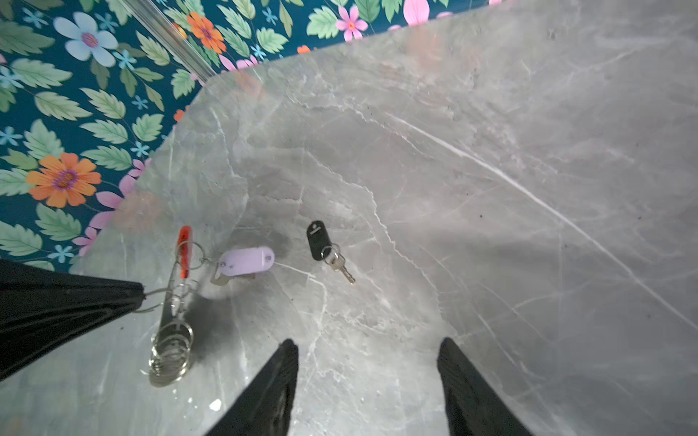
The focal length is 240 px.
Sideways adjustment for the black key tag seen at x=318, y=238? Left 4.8 cm
How much more must the gripper move forward for its fingers to be level with the silver key seen at x=338, y=261? About 13.5 cm
is the silver key seen at x=338, y=261 more right than the gripper fingers
True or false? False
Along the approach axis only, how far from the fingertips to the black key tag seen at x=318, y=238? About 16.3 cm
